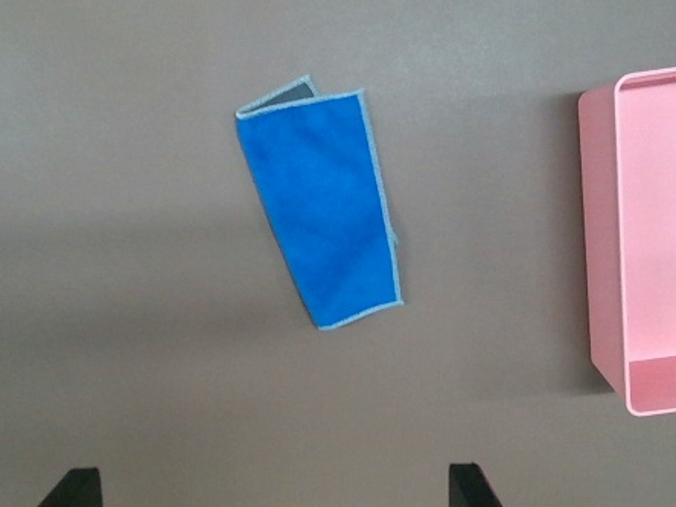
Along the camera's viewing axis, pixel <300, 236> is 63.1 cm out.
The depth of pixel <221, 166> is 62.0 cm.
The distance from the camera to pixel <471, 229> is 63.6 cm.
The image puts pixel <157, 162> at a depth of 61.8 cm.
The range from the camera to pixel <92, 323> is 65.3 cm.
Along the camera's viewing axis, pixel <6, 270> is 63.9 cm out.
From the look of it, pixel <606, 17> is 59.3 cm from the camera.
